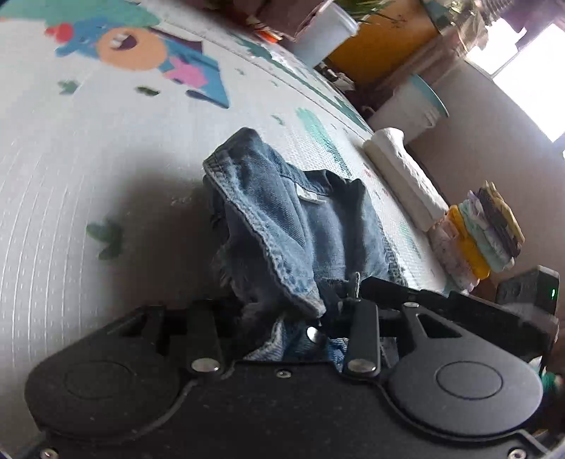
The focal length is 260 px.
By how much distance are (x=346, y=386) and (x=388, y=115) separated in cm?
158.3

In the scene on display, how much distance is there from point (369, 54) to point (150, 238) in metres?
1.896

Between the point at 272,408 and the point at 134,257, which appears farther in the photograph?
the point at 134,257

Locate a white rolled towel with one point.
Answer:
(403, 173)

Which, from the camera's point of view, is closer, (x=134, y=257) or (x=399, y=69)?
(x=134, y=257)

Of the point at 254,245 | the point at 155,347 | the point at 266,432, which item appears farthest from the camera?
the point at 254,245

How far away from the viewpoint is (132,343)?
63 millimetres

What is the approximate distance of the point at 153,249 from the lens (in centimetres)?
13.8

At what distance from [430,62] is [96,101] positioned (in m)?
2.166

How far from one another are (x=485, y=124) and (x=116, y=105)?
72.13 inches

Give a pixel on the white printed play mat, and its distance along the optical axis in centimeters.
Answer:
[88,170], 13.0 centimeters

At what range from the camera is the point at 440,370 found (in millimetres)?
52

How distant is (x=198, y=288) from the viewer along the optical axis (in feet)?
0.472

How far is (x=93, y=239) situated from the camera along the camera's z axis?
0.114 metres

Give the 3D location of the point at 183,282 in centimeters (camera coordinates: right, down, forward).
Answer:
(-5.6, 2.9, 14.0)

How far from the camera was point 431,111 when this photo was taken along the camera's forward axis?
1203 millimetres

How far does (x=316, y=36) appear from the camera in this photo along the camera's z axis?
997 millimetres

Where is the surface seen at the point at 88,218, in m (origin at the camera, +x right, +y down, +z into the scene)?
(-0.108, -0.007, 0.117)

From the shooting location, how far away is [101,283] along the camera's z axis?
0.106 meters

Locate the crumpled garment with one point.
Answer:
(283, 226)
